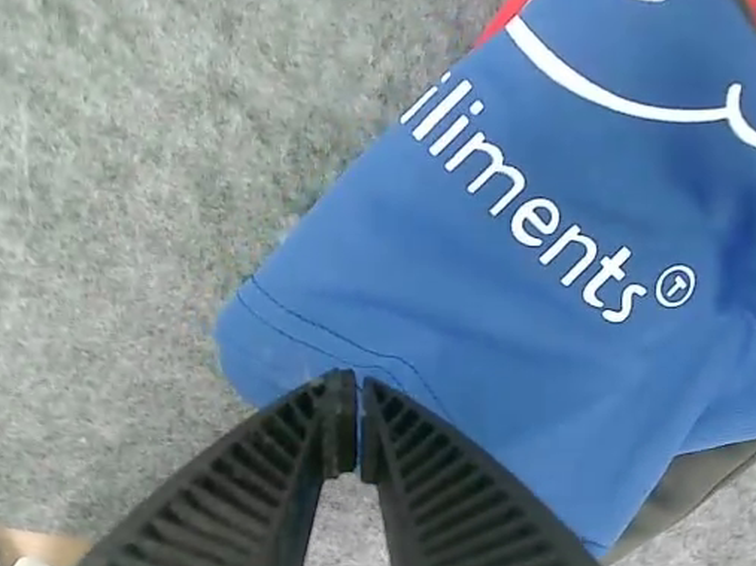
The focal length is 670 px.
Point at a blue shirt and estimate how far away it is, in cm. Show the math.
Location: (597, 250)
Endpoints: (410, 109), (713, 446)
Size in the image = √((713 - 410)² + (446 - 109)²) = 453 px
True size ≈ 13.6 cm
Distance from the camera = focal length × true size / size in the image = 670 × 13.6 / 453 = 20.1 cm
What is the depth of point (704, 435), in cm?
20.4
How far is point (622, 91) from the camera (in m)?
0.17
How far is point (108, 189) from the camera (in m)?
0.23
